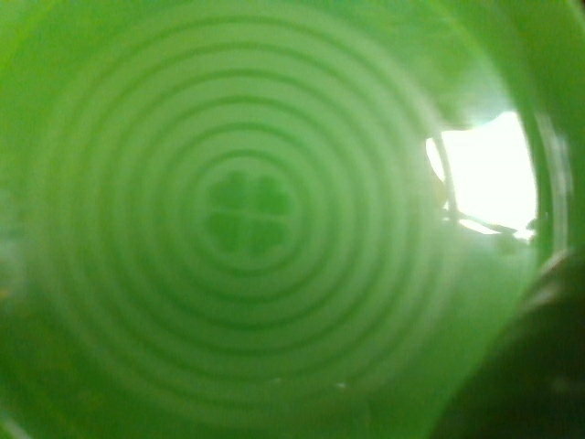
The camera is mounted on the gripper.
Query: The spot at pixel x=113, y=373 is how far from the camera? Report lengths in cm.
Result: Estimated at 14.7cm.
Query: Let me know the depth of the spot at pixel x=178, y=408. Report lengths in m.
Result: Estimated at 0.147m.
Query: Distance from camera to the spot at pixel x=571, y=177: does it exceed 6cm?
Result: yes
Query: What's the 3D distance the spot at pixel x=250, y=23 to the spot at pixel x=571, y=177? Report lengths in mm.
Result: Best guess: 92mm.
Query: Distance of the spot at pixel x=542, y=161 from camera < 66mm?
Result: no
